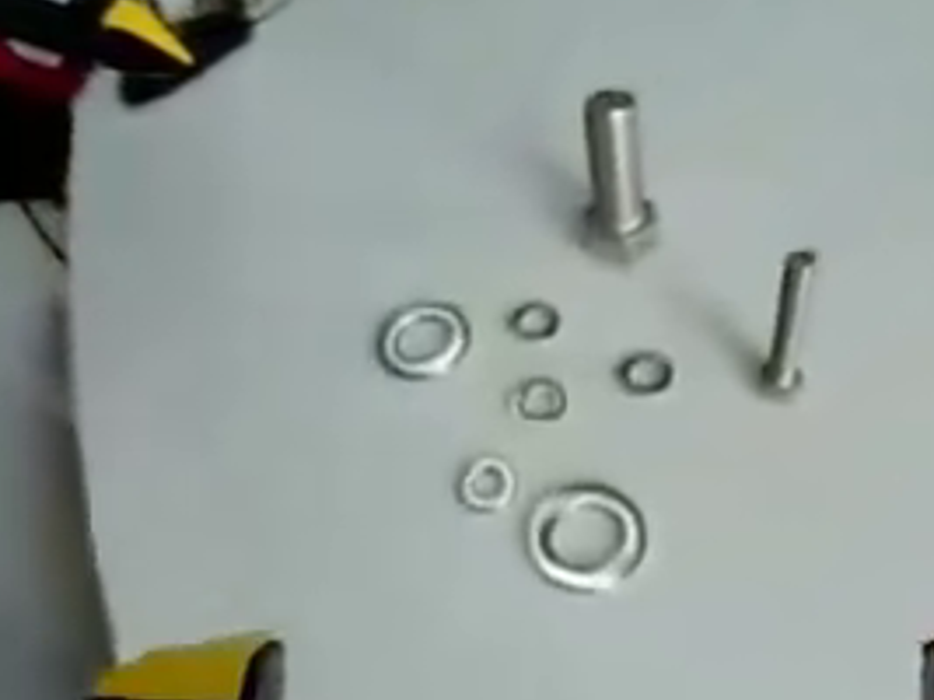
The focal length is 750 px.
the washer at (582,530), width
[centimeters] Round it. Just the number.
4
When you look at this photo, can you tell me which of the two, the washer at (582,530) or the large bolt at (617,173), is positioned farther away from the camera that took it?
large bolt
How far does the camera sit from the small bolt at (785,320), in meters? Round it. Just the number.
0.22
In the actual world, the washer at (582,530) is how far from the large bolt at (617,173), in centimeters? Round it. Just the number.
12
